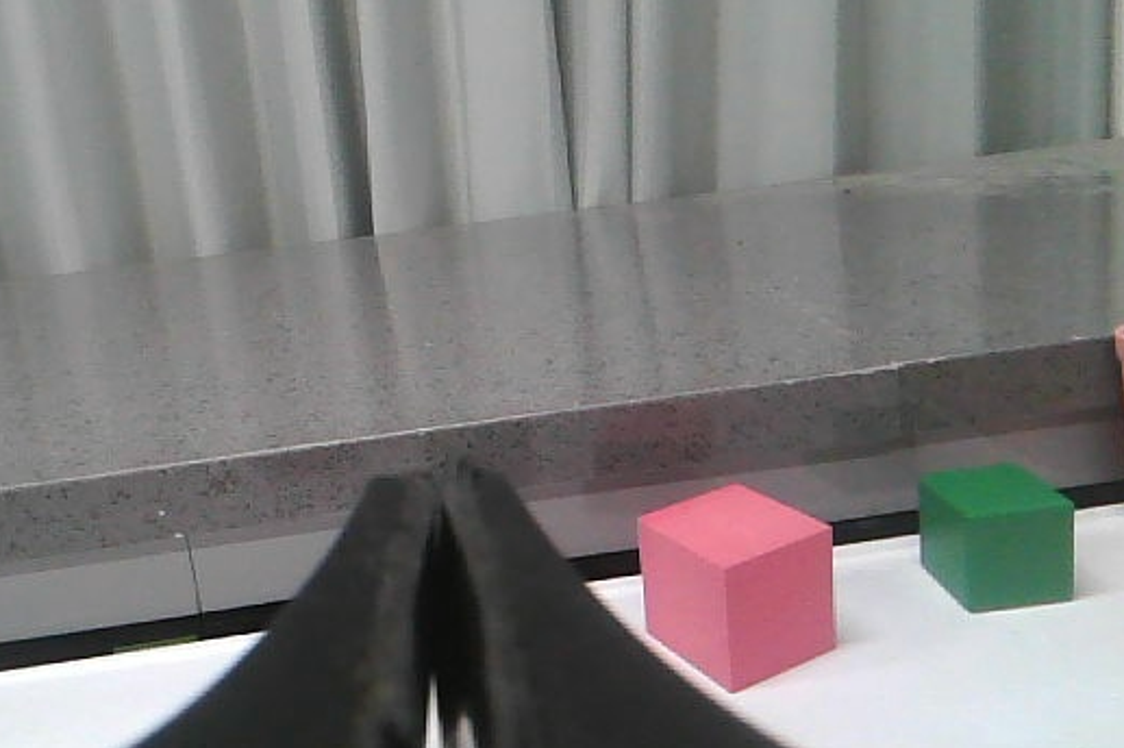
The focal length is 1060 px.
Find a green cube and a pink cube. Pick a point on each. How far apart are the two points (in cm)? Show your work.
Green cube: pixel (998, 533), depth ≈ 49.0 cm
Pink cube: pixel (738, 583), depth ≈ 45.4 cm
Gap across the image ≈ 12.9 cm
Depth gap = 49.0 - 45.4 = 3.6 cm
Straight-line distance = √(gap across the image² + depth gap²) = √(12.9² + 3.6²) = 13.4 cm
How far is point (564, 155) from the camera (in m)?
1.188
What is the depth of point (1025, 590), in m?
0.496
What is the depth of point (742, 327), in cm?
65.9
